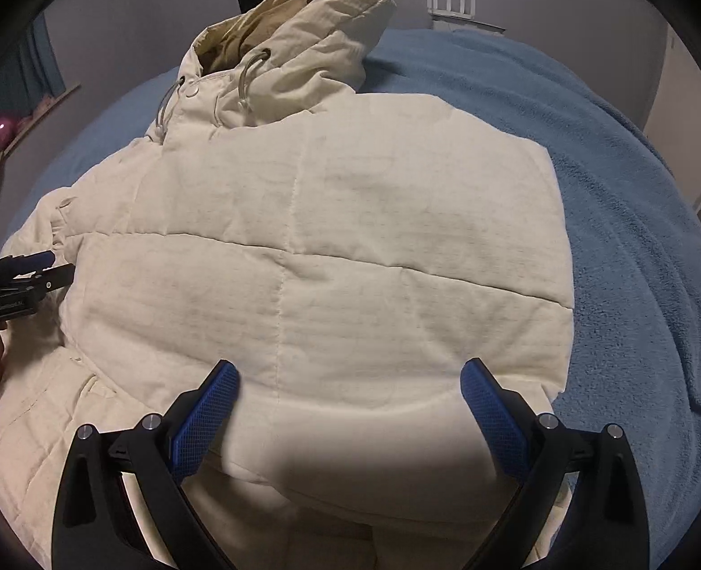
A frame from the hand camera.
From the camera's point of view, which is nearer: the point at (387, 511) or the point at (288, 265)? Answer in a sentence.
The nearer to the camera, of the point at (387, 511) and the point at (288, 265), is the point at (387, 511).
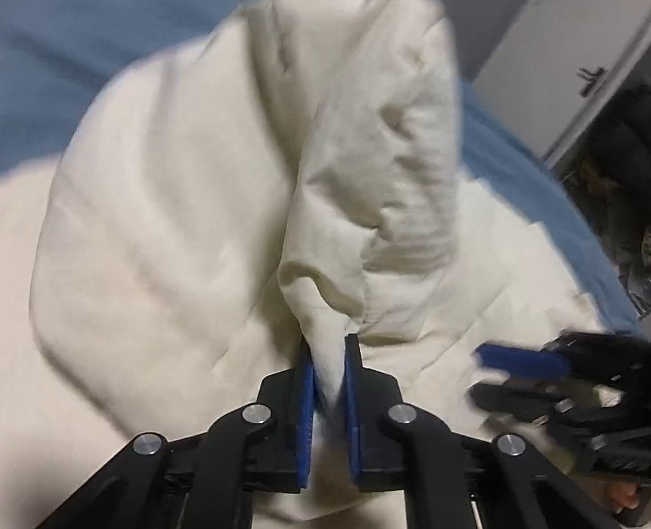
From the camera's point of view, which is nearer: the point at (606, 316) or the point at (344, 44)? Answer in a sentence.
The nearer to the camera, of the point at (606, 316) and the point at (344, 44), is the point at (344, 44).
